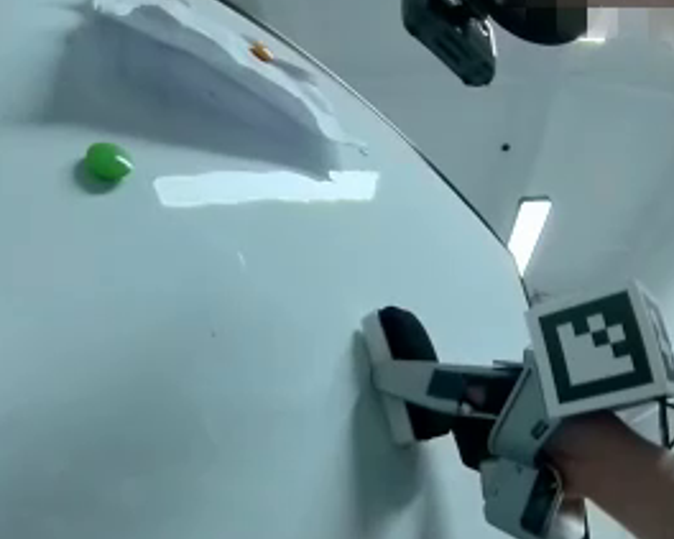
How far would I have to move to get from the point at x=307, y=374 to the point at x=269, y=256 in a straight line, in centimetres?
9.5
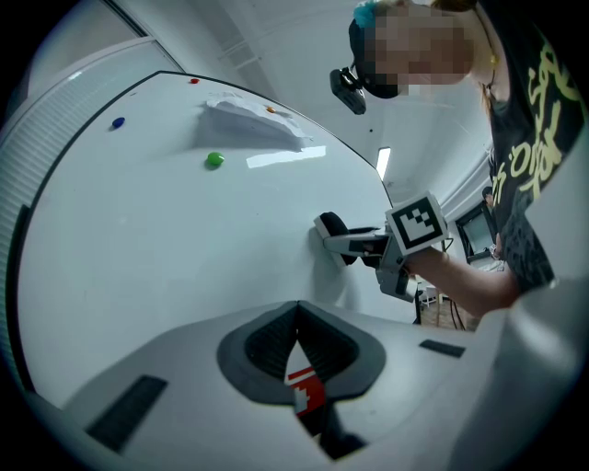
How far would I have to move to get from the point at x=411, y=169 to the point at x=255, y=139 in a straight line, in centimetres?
421.9
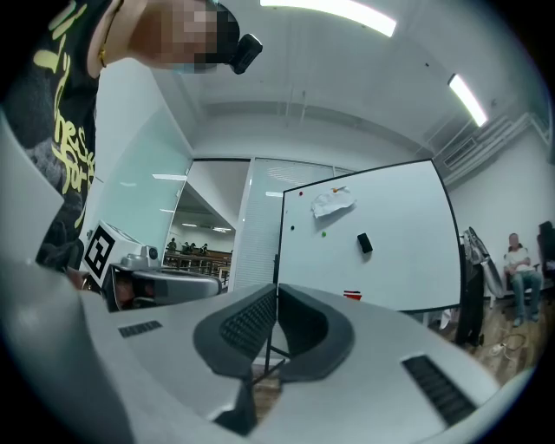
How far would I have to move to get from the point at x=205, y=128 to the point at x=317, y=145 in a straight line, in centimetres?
213.6
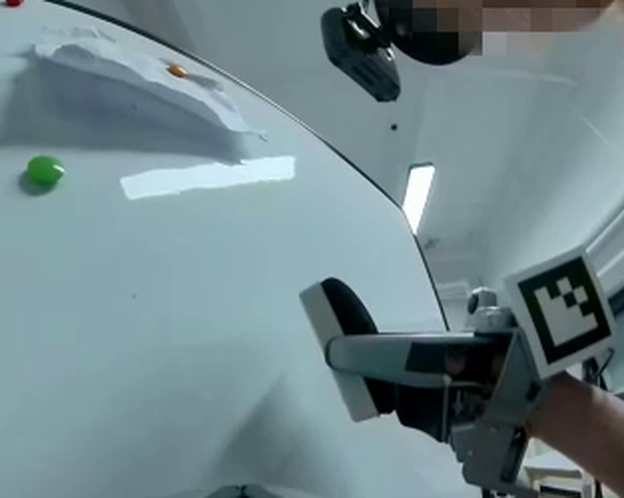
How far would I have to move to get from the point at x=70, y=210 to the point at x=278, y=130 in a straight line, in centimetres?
44.9
